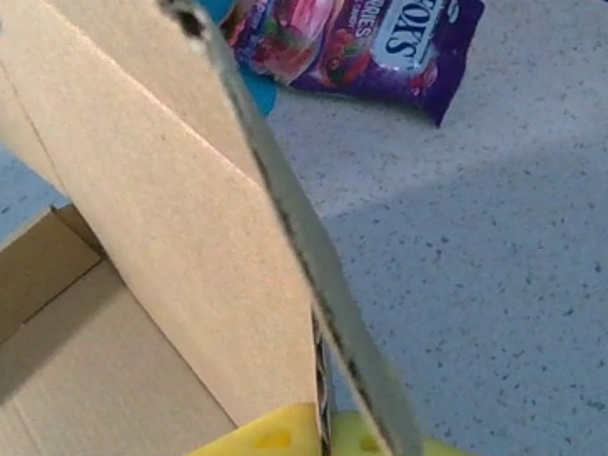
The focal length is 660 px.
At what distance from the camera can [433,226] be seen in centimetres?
35.5

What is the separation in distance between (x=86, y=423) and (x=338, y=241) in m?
0.15

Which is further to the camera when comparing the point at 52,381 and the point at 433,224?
the point at 433,224

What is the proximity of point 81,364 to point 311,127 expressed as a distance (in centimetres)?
19.7

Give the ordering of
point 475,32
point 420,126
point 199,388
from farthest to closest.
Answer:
point 475,32
point 420,126
point 199,388

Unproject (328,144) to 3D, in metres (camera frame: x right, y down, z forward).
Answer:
(0.015, -0.051, 0.400)

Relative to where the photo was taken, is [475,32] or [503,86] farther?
[475,32]

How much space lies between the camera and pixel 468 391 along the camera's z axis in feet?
0.97

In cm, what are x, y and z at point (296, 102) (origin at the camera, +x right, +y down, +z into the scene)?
(-0.5, -8.2, 42.7)

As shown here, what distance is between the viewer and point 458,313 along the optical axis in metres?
0.32

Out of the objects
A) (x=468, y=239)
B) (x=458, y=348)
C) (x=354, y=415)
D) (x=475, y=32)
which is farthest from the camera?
(x=475, y=32)

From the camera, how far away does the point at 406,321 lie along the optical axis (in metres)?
0.32

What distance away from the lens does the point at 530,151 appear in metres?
0.38

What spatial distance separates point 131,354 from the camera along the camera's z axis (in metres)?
0.30

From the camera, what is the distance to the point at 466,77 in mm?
428

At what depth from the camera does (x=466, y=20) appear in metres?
0.46

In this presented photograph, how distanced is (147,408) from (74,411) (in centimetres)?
3.4

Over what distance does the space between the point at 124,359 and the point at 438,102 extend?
240 mm

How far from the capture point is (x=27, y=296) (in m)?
0.31

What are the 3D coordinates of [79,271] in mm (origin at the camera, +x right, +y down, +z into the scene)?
(-109, 21, 320)

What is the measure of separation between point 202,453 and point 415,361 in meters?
0.24

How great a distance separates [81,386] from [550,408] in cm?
20.8

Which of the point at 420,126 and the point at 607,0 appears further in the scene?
the point at 607,0
